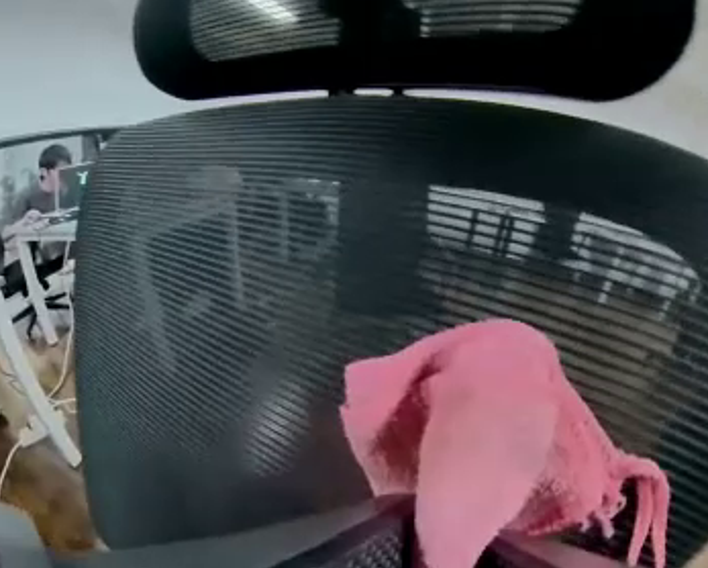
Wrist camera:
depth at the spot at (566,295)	9.7 centimeters
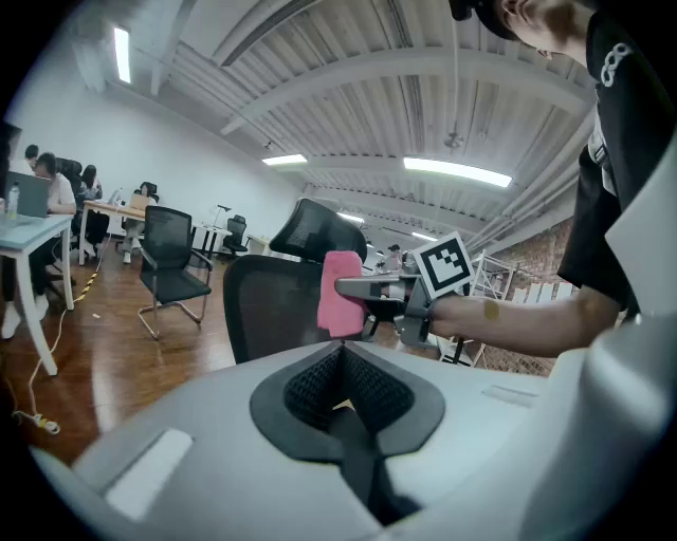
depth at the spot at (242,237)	333.6 centimeters
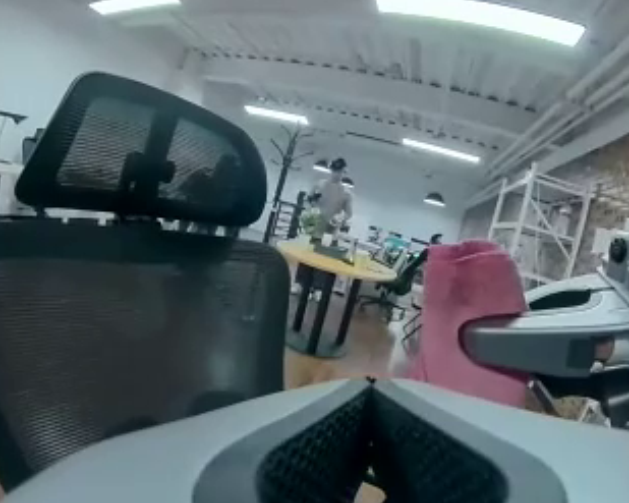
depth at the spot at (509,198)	318.6 centimeters
